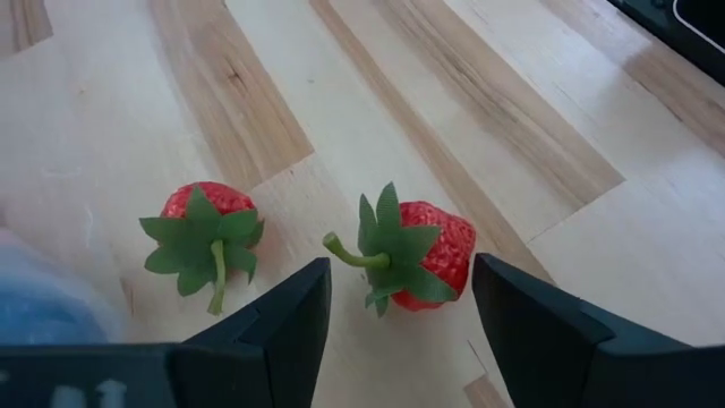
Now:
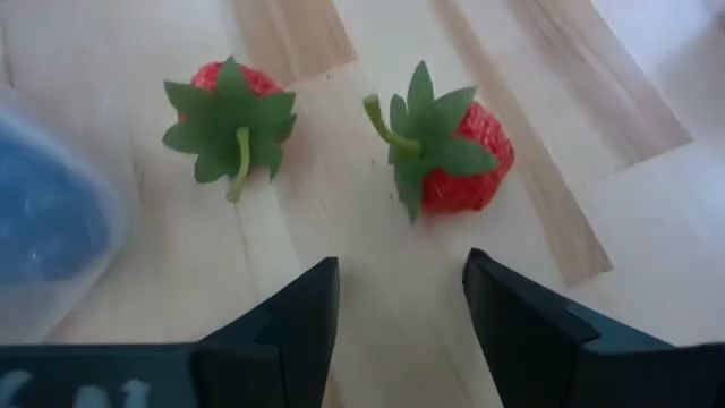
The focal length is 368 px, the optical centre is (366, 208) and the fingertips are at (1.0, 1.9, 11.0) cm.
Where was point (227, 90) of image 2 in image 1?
[196, 215]
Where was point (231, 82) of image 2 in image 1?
[199, 206]
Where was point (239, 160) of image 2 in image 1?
[216, 270]
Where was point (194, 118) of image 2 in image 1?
[170, 243]
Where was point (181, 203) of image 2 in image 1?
[169, 311]
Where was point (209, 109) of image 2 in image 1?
[182, 233]
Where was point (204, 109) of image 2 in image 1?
[178, 233]
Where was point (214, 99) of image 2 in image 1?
[186, 224]
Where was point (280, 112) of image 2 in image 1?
[248, 223]
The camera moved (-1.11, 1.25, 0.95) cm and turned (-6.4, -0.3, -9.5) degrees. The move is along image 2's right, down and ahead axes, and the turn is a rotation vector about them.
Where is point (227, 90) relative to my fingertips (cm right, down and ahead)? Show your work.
Same point in image 1: (196, 215)
Lens distortion: small
Corrected for the turn = (196, 215) rotated by (6.4, 0.3, 9.5) degrees = (202, 146)
Disparity in y = 146 - 90 = 56 px
Pixels from centre = 146 - 208 = -62 px
Depth = (focal length · move down - pixels from centre · move ahead) / disparity = (368 · 1.25 - (-62) · 0.95) / 56 = (460 - (-58.9)) / 56 = 518.9 / 56 = 9.3 cm
Right of the camera = (x - centre x) · depth / focal length = (227 - 366) · 9.3 / 368 = -3.5 cm
Down from the camera = (y - centre y) · depth / focal length = (90 - 208) · 9.3 / 368 = -3.0 cm
Offset = (right, down, depth) - fingertips = (-3.5, -3.0, 9.3) - (1.0, 1.9, 11.0) = (-4.5, -4.9, -1.7) cm
Is that point where the fingertips would close? no
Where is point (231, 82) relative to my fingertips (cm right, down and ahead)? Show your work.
Same point in image 1: (199, 206)
Lens distortion: small
Corrected for the turn = (199, 206) rotated by (6.4, 0.3, 9.5) degrees = (206, 137)
Disparity in y = 137 - 82 = 55 px
Pixels from centre = 137 - 208 = -71 px
Depth = (focal length · move down - pixels from centre · move ahead) / disparity = (368 · 1.25 - (-71) · 0.95) / 55 = (460 - (-67.45)) / 55 = 527.45 / 55 = 9.6 cm
Right of the camera = (x - centre x) · depth / focal length = (231 - 366) · 9.6 / 368 = -3.5 cm
Down from the camera = (y - centre y) · depth / focal length = (82 - 208) · 9.6 / 368 = -3.3 cm
Offset = (right, down, depth) - fingertips = (-3.5, -3.3, 9.6) - (1.0, 1.9, 11.0) = (-4.5, -5.2, -1.4) cm
Is that point where the fingertips would close? no
